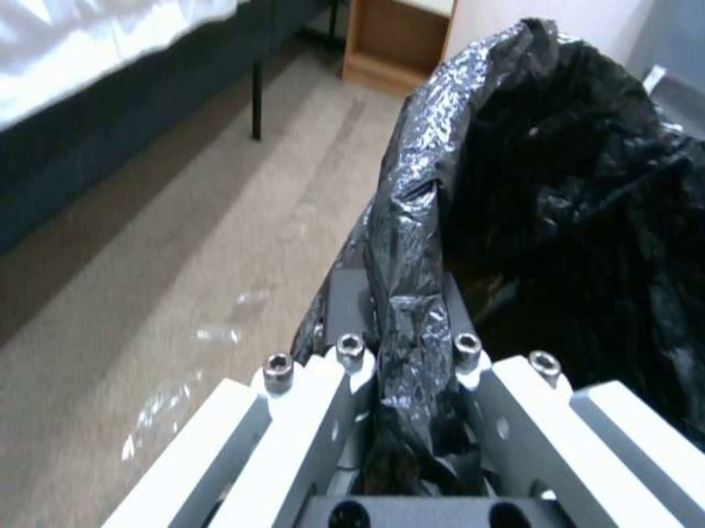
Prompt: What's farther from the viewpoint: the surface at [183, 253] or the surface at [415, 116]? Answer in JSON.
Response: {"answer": "surface at [183, 253]"}

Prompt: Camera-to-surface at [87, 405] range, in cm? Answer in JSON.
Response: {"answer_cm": 45.3}

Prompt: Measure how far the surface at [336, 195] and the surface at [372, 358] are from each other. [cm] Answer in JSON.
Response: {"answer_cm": 85.6}

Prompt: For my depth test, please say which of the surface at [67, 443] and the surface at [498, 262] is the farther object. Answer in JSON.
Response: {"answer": "surface at [67, 443]"}

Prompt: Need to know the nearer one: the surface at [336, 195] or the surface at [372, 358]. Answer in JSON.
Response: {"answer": "surface at [372, 358]"}

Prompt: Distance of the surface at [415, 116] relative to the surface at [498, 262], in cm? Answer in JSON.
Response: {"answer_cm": 11.0}

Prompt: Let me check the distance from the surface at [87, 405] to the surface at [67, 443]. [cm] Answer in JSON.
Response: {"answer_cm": 4.0}

